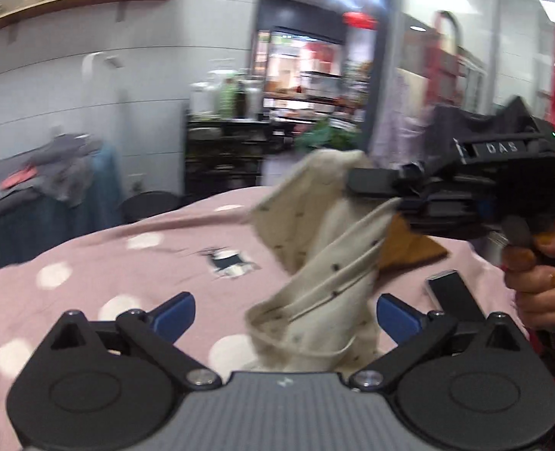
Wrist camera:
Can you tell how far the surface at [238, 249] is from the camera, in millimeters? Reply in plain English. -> The range from the camera to the surface at [238, 249] is 529 mm.
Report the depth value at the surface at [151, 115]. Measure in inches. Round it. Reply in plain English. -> The depth of the surface at [151, 115] is 51 in.
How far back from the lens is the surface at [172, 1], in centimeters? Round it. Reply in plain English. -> The surface at [172, 1] sits 103 cm from the camera.
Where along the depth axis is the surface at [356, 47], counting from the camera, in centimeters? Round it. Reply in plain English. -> From where the picture was taken, the surface at [356, 47] is about 395 cm away.
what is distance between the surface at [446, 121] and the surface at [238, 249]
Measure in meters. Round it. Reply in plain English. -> The straight-line distance between the surface at [446, 121] and the surface at [238, 249] is 1.33 m.
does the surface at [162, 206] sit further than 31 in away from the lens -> Yes
